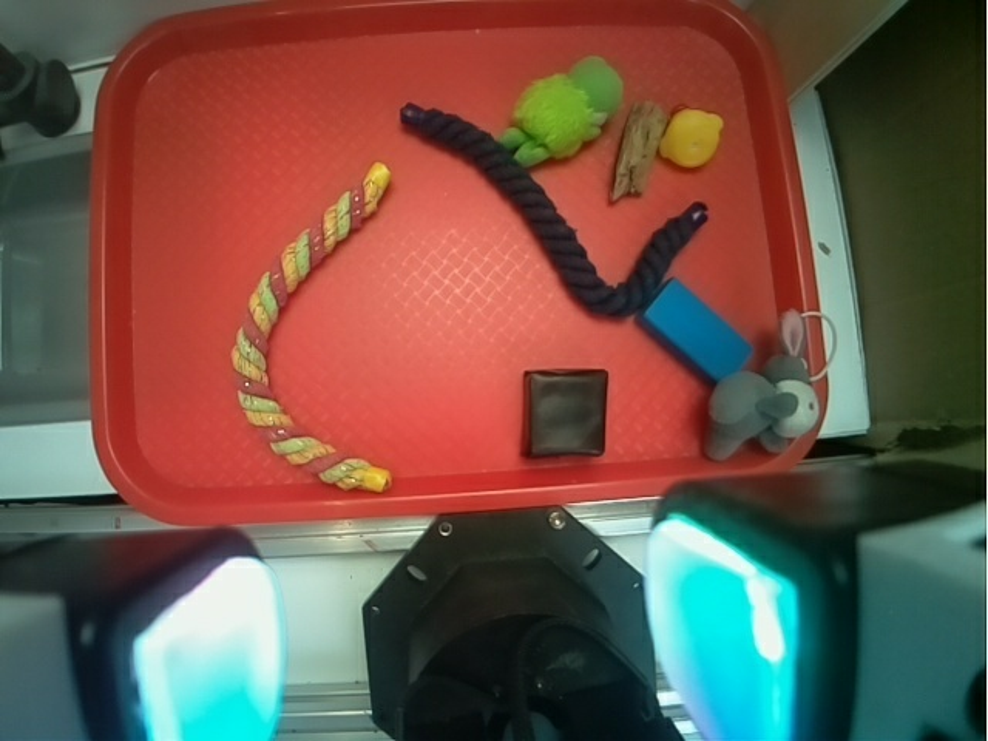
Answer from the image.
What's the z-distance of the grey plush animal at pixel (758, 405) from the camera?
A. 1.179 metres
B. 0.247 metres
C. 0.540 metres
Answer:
B
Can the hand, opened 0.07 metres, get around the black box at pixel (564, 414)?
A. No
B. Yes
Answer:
B
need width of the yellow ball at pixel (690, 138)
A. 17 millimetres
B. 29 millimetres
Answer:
B
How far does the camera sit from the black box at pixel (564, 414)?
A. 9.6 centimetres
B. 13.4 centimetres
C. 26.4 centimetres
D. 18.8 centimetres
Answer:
C
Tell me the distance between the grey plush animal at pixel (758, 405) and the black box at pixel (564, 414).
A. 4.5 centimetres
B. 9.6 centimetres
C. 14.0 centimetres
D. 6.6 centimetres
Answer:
B
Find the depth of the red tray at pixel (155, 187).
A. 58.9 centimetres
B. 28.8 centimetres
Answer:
B
